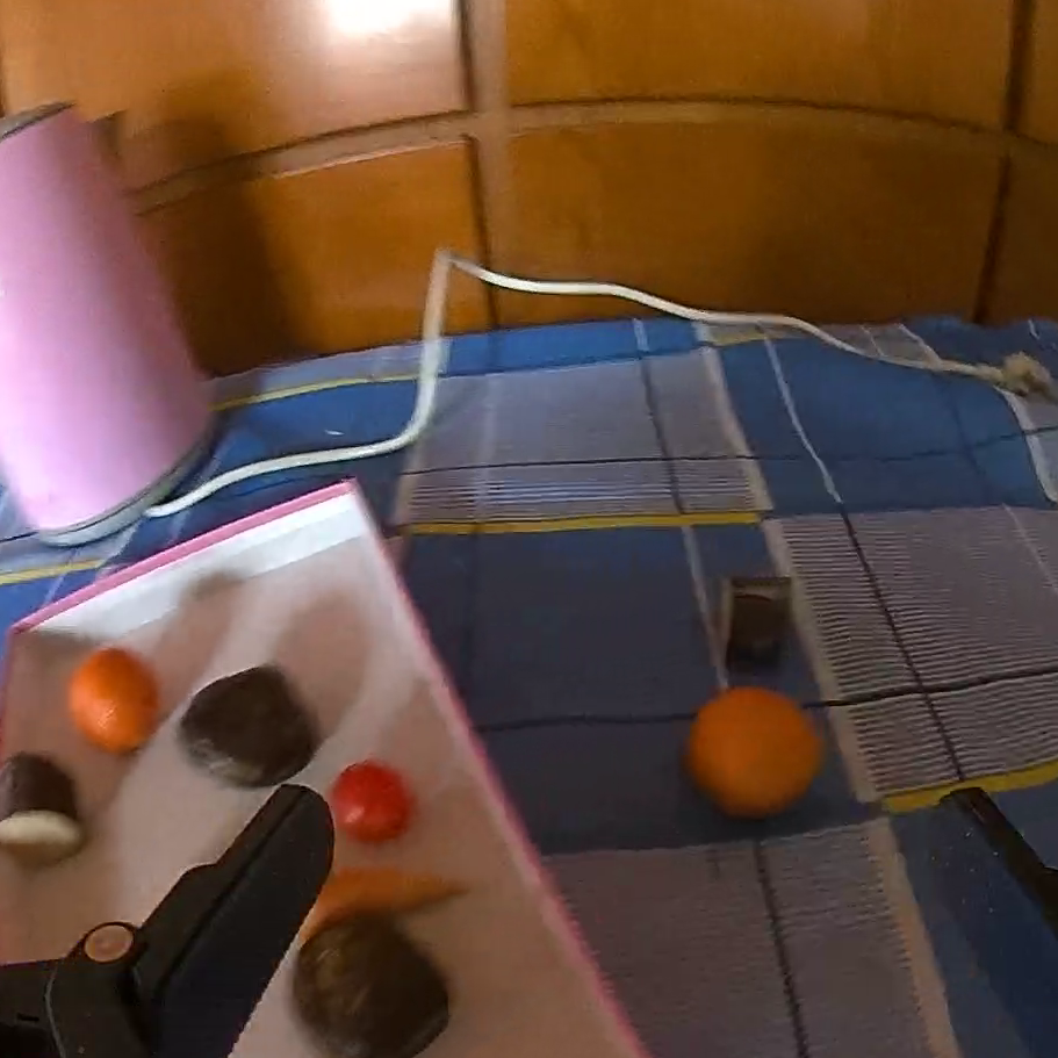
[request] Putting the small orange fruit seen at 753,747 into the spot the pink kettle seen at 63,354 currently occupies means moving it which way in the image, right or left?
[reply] left
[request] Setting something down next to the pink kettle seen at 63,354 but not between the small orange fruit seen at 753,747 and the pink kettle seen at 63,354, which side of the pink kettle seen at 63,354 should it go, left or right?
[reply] left
